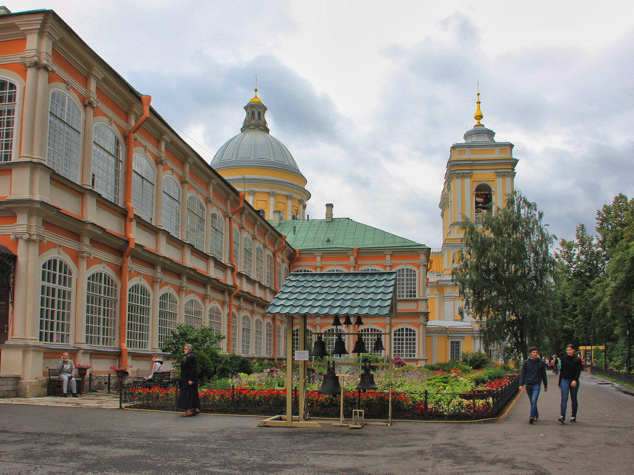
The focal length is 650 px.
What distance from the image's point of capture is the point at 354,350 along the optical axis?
1258cm

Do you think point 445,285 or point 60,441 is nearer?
point 60,441

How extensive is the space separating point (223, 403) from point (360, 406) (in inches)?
120

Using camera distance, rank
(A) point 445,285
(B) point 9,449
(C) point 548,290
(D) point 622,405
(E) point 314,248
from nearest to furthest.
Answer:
(B) point 9,449 → (D) point 622,405 → (C) point 548,290 → (E) point 314,248 → (A) point 445,285

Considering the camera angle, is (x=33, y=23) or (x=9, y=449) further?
(x=33, y=23)

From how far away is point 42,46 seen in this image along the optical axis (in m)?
16.0

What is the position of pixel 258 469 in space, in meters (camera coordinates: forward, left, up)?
(7.36, 0.66, -2.62)

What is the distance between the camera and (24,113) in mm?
15610

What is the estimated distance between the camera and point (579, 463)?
318 inches

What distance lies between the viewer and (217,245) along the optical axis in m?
29.0

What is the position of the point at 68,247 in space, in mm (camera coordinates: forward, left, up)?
(16940, 6443, -248)

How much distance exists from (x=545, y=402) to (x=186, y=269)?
13.0 meters

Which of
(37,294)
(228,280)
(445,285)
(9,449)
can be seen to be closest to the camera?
(9,449)

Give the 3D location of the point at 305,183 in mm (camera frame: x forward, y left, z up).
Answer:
(57155, 1021, 4766)

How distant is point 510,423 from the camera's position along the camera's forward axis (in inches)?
499

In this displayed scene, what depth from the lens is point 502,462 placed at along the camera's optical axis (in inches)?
319

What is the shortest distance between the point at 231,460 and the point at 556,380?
34.8 meters

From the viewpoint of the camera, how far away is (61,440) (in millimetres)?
8926

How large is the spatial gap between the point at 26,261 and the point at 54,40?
5668 mm

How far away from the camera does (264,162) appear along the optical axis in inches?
2131

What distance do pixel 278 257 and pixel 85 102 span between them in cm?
2345

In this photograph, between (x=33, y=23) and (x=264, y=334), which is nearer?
(x=33, y=23)

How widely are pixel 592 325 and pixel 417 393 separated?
39057 mm
